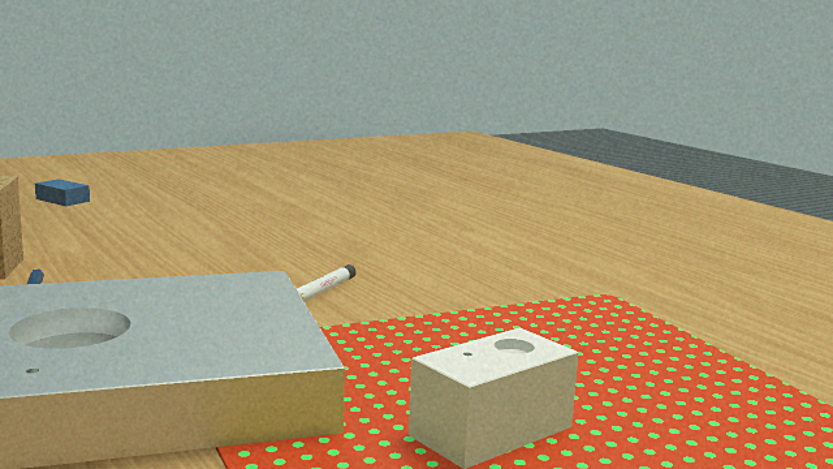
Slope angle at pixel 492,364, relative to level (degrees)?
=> 0
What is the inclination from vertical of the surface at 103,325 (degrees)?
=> 0
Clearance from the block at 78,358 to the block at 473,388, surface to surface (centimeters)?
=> 3
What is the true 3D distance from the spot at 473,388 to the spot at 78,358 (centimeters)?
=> 17
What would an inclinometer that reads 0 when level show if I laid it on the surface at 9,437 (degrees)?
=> 90
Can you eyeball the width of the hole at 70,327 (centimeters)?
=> 5
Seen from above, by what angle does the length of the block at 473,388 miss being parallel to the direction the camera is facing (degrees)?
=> 50
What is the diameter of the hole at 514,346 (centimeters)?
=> 2
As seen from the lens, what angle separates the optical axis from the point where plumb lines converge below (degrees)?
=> 75
